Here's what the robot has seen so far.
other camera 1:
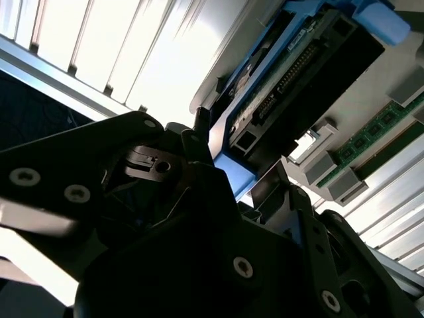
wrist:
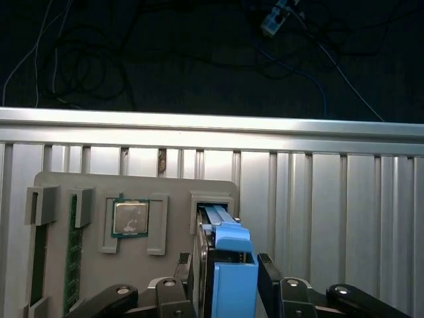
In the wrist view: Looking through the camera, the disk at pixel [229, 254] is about 13.2 centimeters away.
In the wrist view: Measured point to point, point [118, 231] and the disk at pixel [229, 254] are 16.3 centimeters apart.
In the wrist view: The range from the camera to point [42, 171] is 26.7 centimeters.
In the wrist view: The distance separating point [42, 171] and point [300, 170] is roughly 27.2 centimeters.
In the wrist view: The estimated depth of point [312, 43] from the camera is 114.2 centimeters.
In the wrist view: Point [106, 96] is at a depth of 110.0 centimeters.
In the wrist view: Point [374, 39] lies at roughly 115.5 centimeters from the camera.
